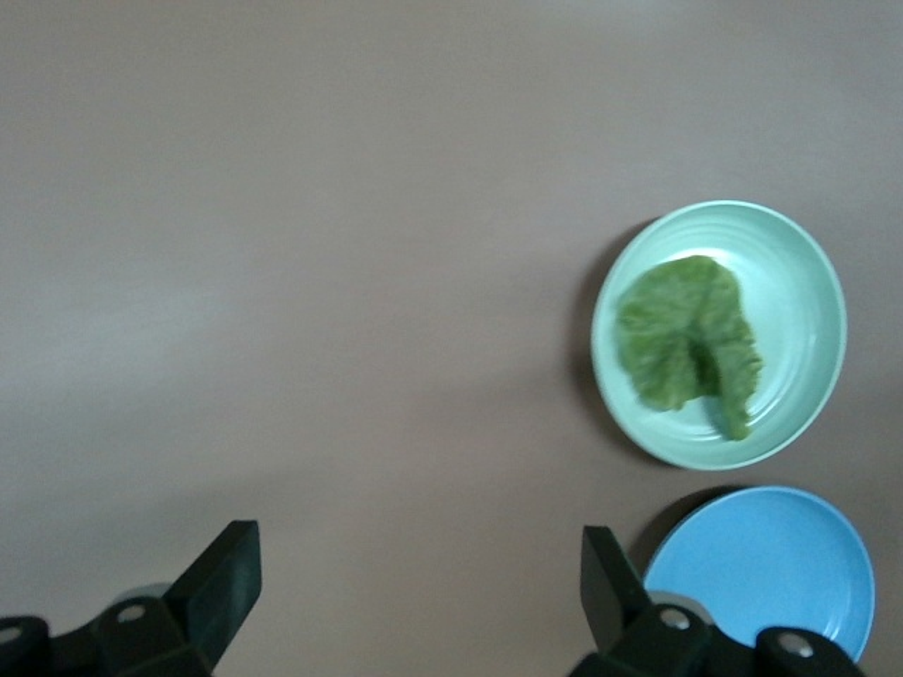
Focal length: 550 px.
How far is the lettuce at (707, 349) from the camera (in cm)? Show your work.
Physical size: about 10.2 cm
Edges: (626, 373), (753, 336)
Size in the image = sqrt((753 - 626)^2 + (373 - 336)^2) = 132 px
Distance from the camera = focal length * physical size / size in the image = 550 * 10.2 / 132 = 42.5 cm
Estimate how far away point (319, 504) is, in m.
0.396
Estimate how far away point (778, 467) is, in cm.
44.0
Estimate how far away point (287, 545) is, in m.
0.395
